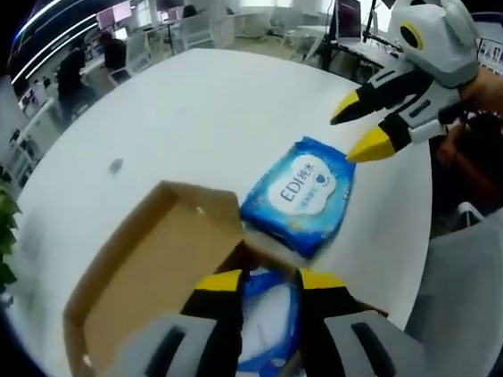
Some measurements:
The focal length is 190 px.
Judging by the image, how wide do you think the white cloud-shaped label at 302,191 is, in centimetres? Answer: Approximately 7.2 cm.
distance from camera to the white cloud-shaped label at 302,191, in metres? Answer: Approximately 0.244 m.
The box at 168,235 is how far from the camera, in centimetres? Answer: Approximately 20.6 cm.
